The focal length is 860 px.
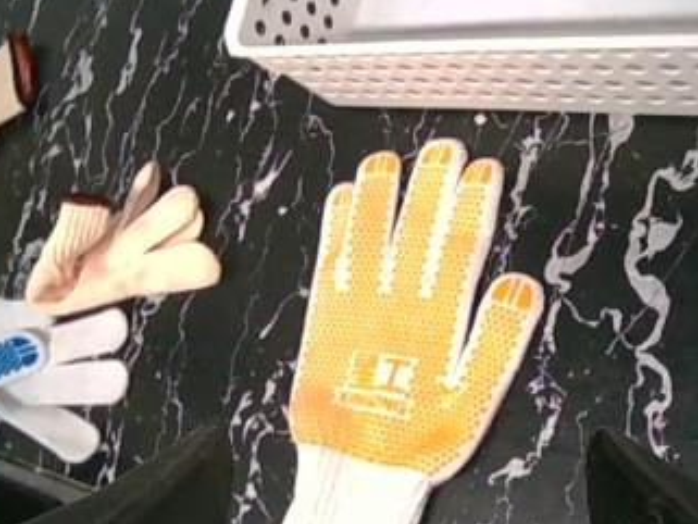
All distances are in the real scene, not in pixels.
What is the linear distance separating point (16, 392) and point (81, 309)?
0.093 metres

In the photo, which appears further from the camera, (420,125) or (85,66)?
(85,66)

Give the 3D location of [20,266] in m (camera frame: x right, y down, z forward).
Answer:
(-0.247, 0.005, 0.669)

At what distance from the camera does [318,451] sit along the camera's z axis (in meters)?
0.446

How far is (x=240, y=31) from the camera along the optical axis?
470mm

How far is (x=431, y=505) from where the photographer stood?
1.369 ft

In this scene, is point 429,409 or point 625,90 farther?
point 429,409

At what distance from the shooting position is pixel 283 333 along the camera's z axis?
1.650 feet

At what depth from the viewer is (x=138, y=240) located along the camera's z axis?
57.0 centimetres

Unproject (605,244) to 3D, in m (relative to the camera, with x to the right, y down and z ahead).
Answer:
(0.124, -0.008, 0.404)

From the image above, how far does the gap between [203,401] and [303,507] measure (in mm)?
118

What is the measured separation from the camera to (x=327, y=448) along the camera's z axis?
445 mm

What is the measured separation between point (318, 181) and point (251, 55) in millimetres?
92

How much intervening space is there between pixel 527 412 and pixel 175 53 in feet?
1.252

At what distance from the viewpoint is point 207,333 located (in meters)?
0.538

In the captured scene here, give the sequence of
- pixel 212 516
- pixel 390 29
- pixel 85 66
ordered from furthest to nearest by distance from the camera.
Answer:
pixel 85 66, pixel 390 29, pixel 212 516

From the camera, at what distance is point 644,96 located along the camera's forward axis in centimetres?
38.6

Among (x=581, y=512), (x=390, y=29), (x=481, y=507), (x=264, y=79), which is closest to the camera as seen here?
(x=581, y=512)

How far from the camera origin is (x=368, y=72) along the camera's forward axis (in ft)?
1.483

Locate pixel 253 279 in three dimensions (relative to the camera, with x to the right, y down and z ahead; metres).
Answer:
(-0.057, 0.011, 0.529)

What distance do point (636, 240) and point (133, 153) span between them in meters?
0.375

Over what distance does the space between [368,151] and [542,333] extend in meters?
0.160

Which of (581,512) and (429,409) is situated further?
(429,409)
